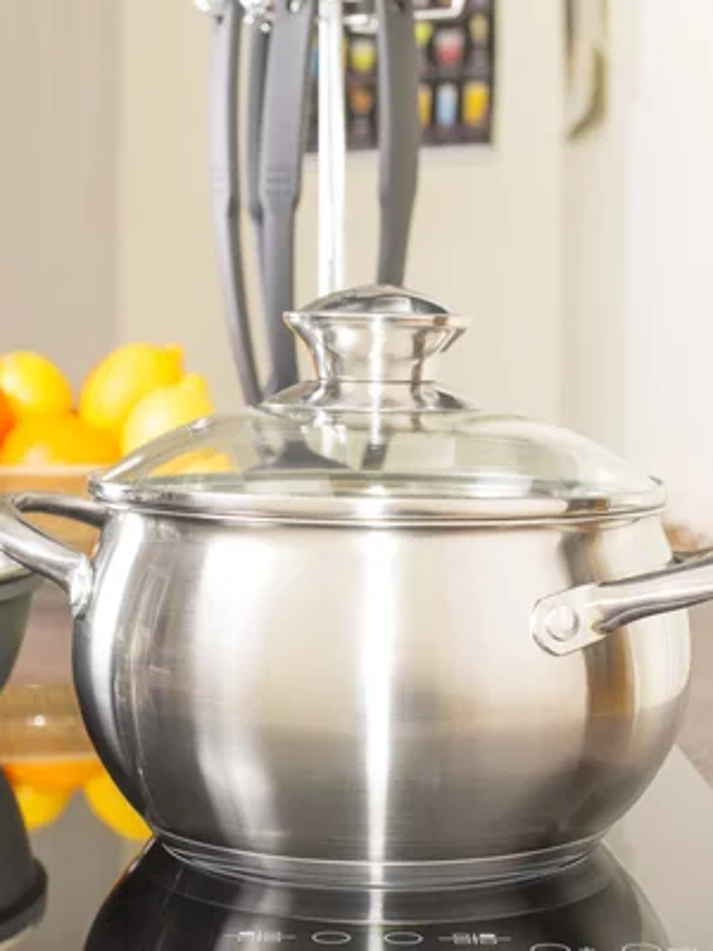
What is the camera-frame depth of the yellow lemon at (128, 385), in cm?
130.0
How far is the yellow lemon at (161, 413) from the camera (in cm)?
122.3
